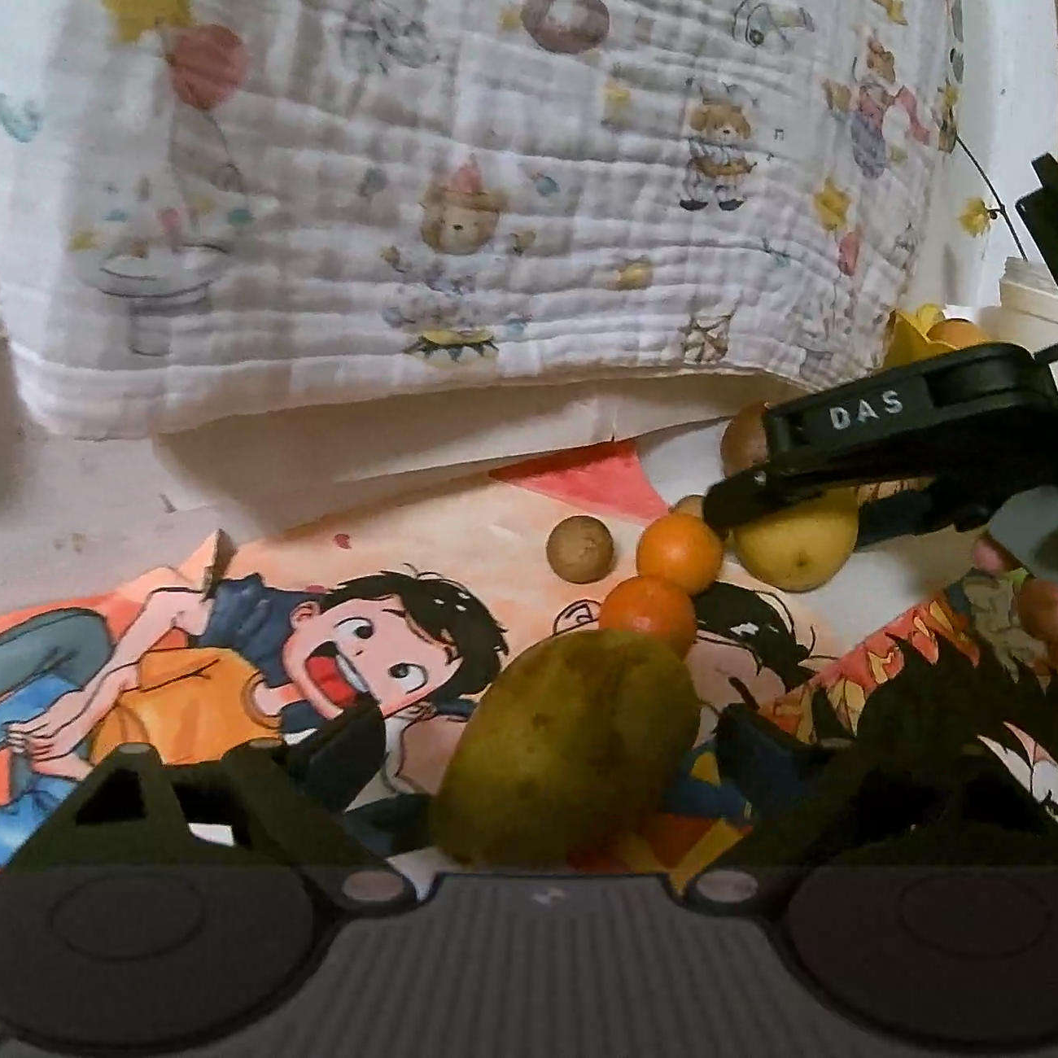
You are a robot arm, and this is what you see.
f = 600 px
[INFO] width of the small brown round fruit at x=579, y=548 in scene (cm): 2.8
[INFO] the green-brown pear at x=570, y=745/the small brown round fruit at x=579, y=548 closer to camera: green-brown pear
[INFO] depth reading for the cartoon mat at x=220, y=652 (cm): 19.5
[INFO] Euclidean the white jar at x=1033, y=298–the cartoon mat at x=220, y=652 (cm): 44.9
